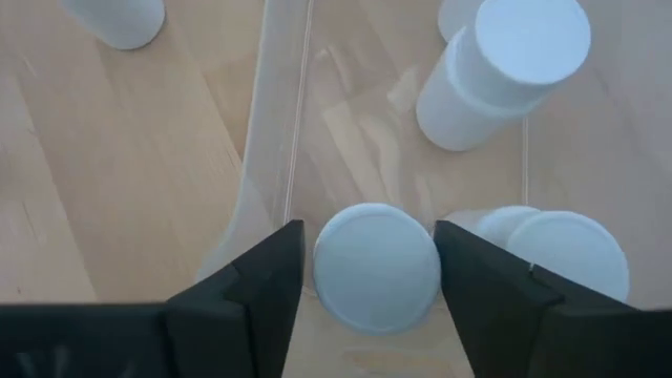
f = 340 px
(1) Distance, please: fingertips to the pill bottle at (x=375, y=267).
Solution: ~0.7 inches.
